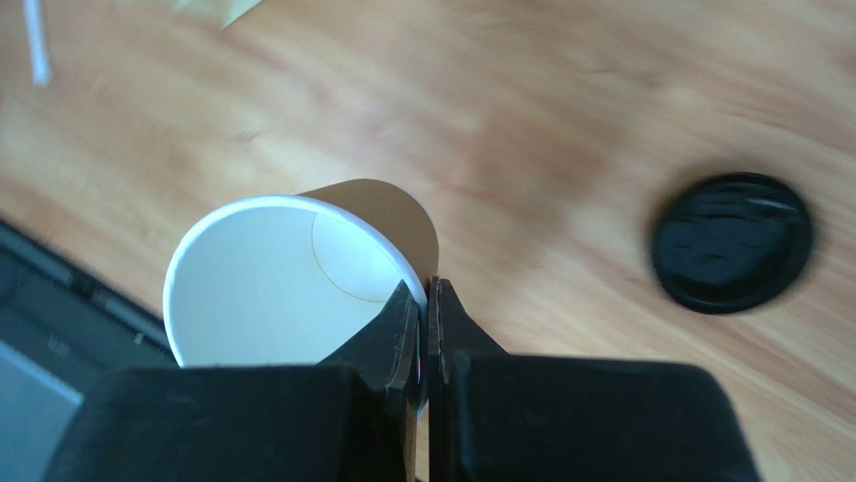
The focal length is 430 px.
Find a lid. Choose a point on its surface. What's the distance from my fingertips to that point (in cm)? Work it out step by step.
Where the fingertips would meet: pixel (420, 289), depth ≈ 14.9 cm
Lid: pixel (731, 241), depth ≈ 26.0 cm
Ahead = object depth − fingertip depth = 26.0 − 14.9 = 11.1 cm
Right of the fingertips ≈ 18.9 cm
Down from the fingertips ≈ -1.6 cm
Straight-line distance = √(ahead² + right² + down²) = √(11.1² + 18.9² + (-1.6)²) = 22.0 cm
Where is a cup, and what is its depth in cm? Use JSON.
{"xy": [291, 281], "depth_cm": 17.4}
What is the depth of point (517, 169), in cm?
29.2
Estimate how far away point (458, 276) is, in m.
0.32
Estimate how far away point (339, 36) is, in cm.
29.8
